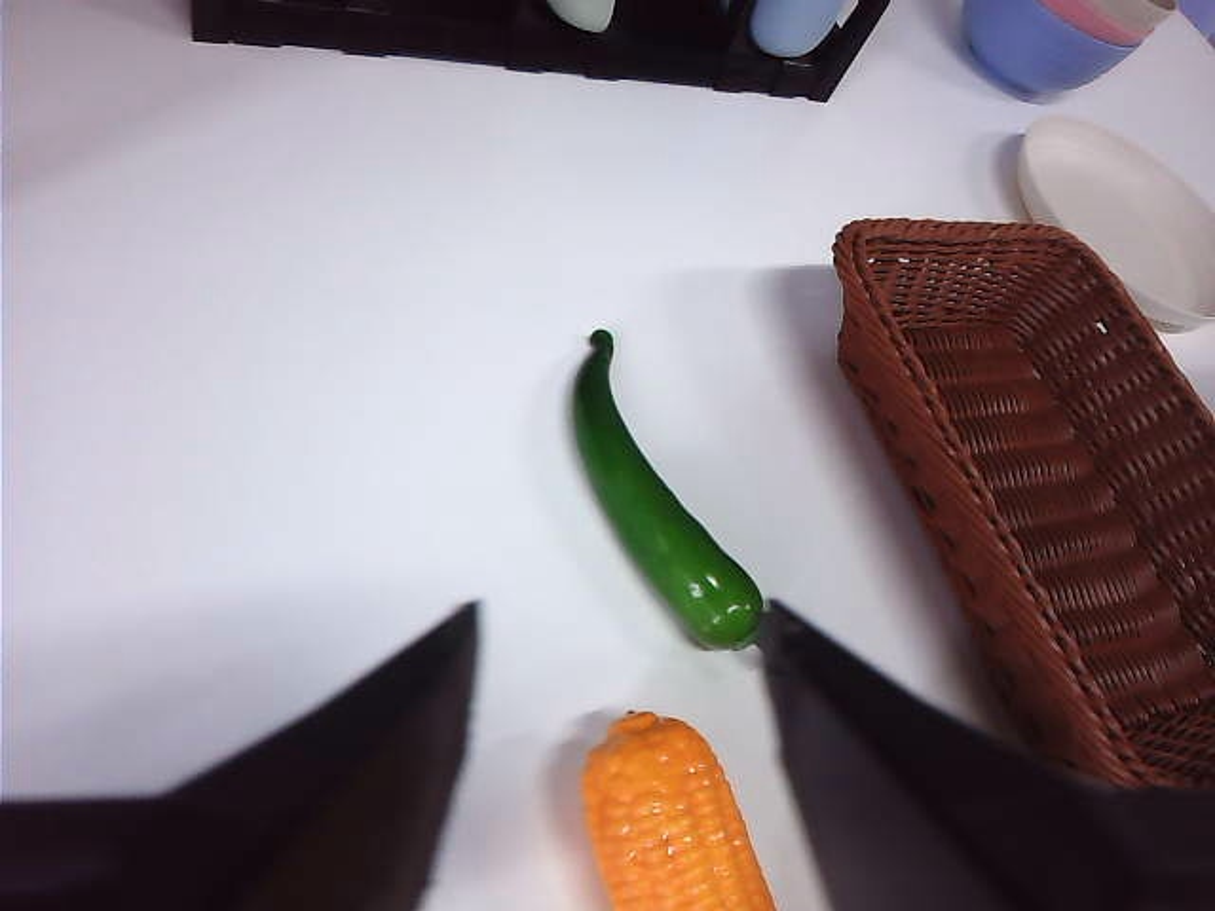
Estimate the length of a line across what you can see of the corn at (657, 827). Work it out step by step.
Real span: about 4.7 cm
Opposite edges: (593, 851), (736, 799)
Span in pixels = sqrt((736 - 593)^2 + (851 - 799)^2) = 152 px
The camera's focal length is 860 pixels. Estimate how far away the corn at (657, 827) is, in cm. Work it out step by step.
Depth = focal length * real span / span in pixels = 860 * 4.7 / 152 = 26.6 cm
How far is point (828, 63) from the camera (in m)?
0.58
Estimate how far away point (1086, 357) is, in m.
0.46
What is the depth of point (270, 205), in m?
0.40
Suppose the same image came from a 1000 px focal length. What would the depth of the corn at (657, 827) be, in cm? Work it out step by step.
Depth = focal length * real span / span in pixels = 1000 * 4.7 / 152 = 30.9 cm
